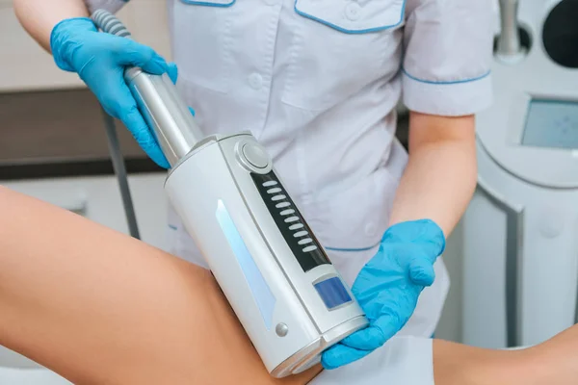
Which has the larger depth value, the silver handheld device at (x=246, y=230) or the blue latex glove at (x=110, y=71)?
The blue latex glove.

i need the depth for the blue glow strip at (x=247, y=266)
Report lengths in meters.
0.825 m.

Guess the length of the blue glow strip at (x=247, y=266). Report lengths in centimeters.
12.4 cm.

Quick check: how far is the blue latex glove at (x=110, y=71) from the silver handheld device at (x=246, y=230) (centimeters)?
26.9 cm.

